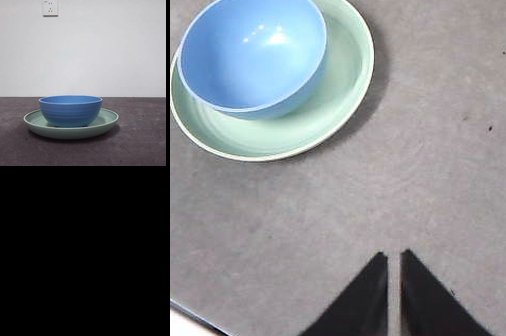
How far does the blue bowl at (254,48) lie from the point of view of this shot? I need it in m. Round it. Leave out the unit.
0.48
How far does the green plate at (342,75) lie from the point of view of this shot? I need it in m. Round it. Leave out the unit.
0.46
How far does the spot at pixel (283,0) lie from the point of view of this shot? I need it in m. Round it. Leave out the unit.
0.45
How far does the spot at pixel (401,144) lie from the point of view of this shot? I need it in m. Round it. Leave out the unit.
0.43
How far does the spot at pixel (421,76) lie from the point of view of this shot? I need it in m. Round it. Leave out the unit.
0.45
